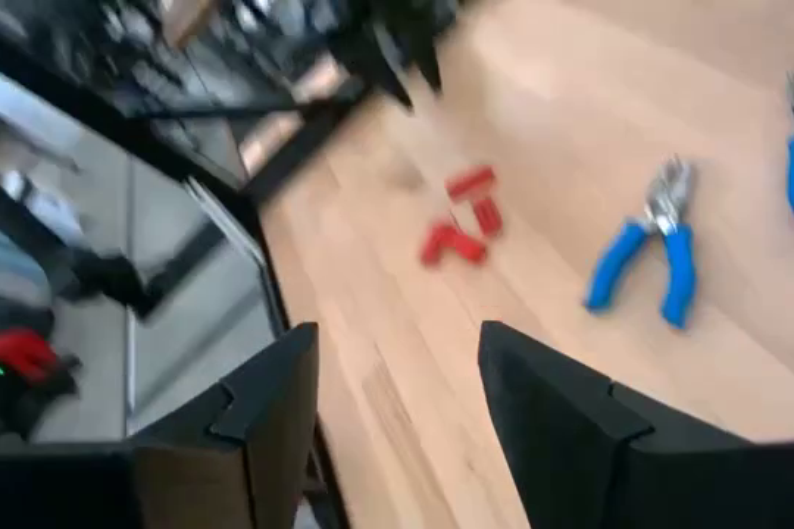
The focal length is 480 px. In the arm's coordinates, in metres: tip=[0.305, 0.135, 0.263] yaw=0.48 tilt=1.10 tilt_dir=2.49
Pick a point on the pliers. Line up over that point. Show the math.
Pliers: pixel (680, 271)
Where the gripper would land: (671, 484)
Offset right in the picture ~ 0.049 m
Offset up in the picture ~ 0.126 m
Picture right, in the arm's axes = (cos(yaw), sin(yaw)) = (cos(0.48), sin(0.48)) = (0.887, 0.462)
Picture up, in the arm's axes = (-sin(yaw), cos(yaw)) = (-0.462, 0.887)
Move = offset right * picture right + offset up * picture up = 0.049 * (0.887, 0.462) + 0.126 * (-0.462, 0.887) = (-0.015, 0.134) m
Target = tip + move = (0.305, 0.135) + (-0.015, 0.134) = (0.290, 0.269) m
Distance to move = sqrt((-0.015)**2 + 0.134**2) = 0.135 m
Lined up before the move (within 0.02 m)? 0.135 >= 0.02, so no
